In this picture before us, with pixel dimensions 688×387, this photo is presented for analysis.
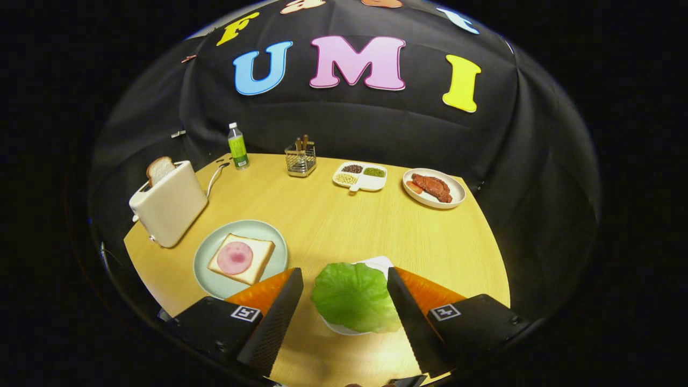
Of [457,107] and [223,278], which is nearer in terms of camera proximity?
[223,278]

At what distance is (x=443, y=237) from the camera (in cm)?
33.8

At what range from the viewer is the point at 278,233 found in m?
0.300

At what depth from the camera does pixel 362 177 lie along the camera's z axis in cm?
51.6

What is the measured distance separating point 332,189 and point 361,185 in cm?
8.3

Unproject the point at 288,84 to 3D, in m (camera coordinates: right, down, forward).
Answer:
(-0.243, -0.536, 0.525)

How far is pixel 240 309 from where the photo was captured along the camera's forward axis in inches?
2.43

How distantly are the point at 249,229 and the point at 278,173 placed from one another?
312 millimetres

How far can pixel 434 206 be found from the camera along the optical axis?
0.414 m

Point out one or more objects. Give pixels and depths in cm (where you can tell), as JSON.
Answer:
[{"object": "cream toaster", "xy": [169, 207]}, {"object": "pale green plate", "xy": [205, 258], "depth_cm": 24.0}, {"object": "wire holder", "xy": [300, 159]}, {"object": "wooden table", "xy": [333, 220], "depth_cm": 38.5}, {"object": "small white tray", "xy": [379, 263], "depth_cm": 28.1}, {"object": "green bottle", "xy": [237, 147], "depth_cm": 54.0}]

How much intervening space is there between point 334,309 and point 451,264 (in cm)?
23.5

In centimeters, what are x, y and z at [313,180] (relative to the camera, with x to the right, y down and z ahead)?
(-11.0, -7.3, 53.9)

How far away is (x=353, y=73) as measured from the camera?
47.3 centimetres

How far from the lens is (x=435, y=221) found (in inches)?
15.06

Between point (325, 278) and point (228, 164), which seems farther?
point (228, 164)

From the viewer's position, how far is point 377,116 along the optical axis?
58.5cm

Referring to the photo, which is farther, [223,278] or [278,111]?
[278,111]

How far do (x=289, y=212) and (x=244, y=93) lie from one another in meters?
0.705
